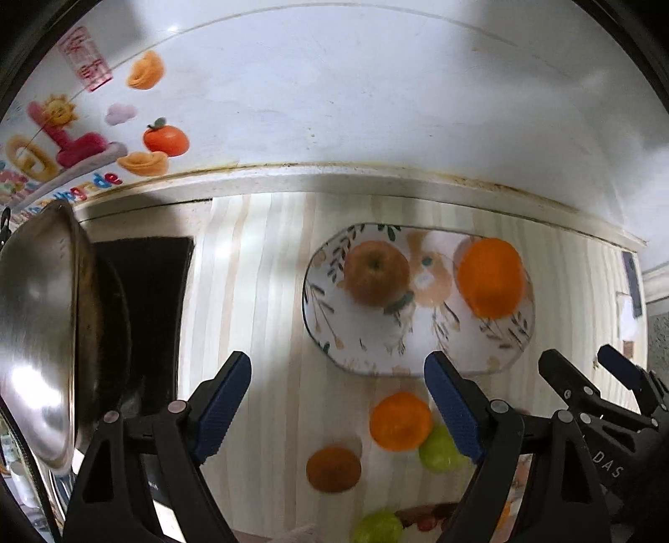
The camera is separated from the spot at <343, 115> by 7.9 in.
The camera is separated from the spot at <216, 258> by 11.5 in.
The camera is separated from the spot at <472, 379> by 10.1 in.
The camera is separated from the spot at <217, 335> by 10.6 in.
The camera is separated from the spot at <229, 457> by 9.2 in.
